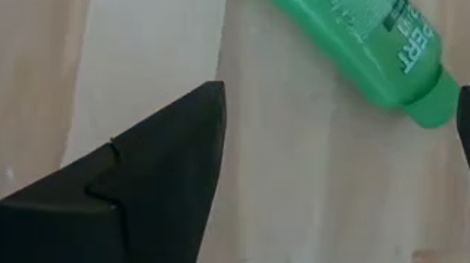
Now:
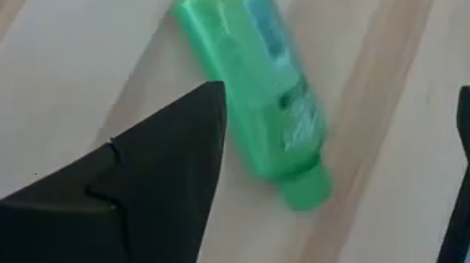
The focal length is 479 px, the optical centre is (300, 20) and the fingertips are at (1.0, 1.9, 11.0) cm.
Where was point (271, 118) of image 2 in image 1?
[380, 45]
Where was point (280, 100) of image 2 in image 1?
[384, 22]
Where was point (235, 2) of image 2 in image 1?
out of view
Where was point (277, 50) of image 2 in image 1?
out of view
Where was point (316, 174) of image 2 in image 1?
[442, 85]
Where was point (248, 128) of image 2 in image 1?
[360, 63]
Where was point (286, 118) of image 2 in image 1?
[396, 39]
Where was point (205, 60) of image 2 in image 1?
[291, 8]
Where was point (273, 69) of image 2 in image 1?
out of view
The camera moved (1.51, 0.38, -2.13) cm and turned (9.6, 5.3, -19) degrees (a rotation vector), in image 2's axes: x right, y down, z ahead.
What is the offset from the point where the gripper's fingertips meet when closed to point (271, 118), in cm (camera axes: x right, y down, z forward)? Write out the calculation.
In image 1: (380, 45)
Lens distortion: small
Without the rotation = (380, 45) rotated by (-9.6, -5.3, 19) degrees = (311, 143)
Parallax in x = 311 − 271 = 40 px
Pixels from centre = 311 − 300 = 11 px
Depth = (focal length × move right − pixels from centre × move ahead) ÷ parallax = (479 × 1.51 − 11 × (-2.13)) ÷ 40 = (723.29 − (-23.43)) ÷ 40 = 746.72 ÷ 40 = 18.7 cm
Right of the camera = (x − centre x) × depth ÷ focal length = (271 − 300) × 18.7 ÷ 479 = -1.1 cm
Down from the camera = (y − centre y) × depth ÷ focal length = (118 − 20) × 18.7 ÷ 479 = 3.8 cm
Offset = (right, down, depth) − fingertips = (-1.1, 3.8, 18.7) − (1.0, 1.9, 11.0) = (-2.1, 1.9, 7.7) cm
Between the fingers? no
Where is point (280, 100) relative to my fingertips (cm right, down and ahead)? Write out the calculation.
In image 1: (384, 22)
Lens distortion: small
Without the rotation = (384, 22) rotated by (-9.6, -5.3, 19) degrees = (322, 122)
Parallax in x = 322 − 280 = 42 px
Pixels from centre = 322 − 300 = 22 px
Depth = (focal length × move right − pixels from centre × move ahead) ÷ parallax = (479 × 1.51 − 22 × (-2.13)) ÷ 42 = (723.29 − (-46.86)) ÷ 42 = 770.15 ÷ 42 = 18.3 cm
Right of the camera = (x − centre x) × depth ÷ focal length = (280 − 300) × 18.3 ÷ 479 = -0.8 cm
Down from the camera = (y − centre y) × depth ÷ focal length = (100 − 20) × 18.3 ÷ 479 = 3.1 cm
Offset = (right, down, depth) − fingertips = (-0.8, 3.1, 18.3) − (1.0, 1.9, 11.0) = (-1.8, 1.2, 7.3) cm
Between the fingers? no
